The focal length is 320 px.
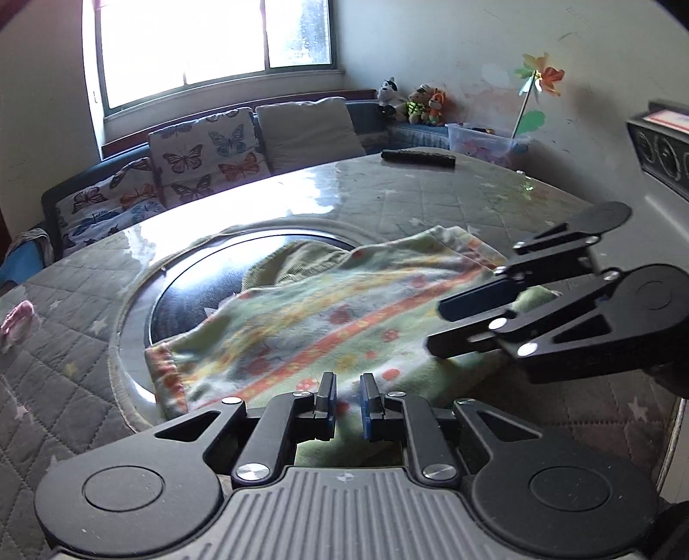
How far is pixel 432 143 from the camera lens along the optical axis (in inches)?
69.17

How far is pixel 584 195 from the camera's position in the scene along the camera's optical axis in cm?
125.4

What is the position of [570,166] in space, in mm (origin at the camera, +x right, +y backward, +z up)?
(1166, -1251, 709)

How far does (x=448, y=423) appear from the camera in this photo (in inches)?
3.66

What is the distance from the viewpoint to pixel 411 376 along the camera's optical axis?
173 millimetres

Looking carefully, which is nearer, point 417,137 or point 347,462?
point 347,462

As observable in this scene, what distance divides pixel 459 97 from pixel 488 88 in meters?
0.231

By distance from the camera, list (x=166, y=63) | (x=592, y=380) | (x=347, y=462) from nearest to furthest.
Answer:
(x=347, y=462), (x=592, y=380), (x=166, y=63)

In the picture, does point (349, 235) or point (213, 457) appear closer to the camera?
point (213, 457)

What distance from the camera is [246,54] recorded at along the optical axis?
1.997 metres

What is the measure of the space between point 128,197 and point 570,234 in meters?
1.783

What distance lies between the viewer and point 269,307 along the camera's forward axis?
23.6cm

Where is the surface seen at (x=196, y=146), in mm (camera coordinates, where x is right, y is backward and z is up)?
(-802, -1418, 828)

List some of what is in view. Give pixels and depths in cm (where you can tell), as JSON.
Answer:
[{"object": "folded garment", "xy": [323, 319], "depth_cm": 22.3}, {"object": "grey quilted cover", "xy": [65, 388]}, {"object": "dark remote", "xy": [418, 157], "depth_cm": 62.4}]

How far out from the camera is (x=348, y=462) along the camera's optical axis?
0.472 ft

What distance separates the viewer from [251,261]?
13.22 inches

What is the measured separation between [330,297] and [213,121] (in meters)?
1.687

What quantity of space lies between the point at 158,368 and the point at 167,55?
2786 mm
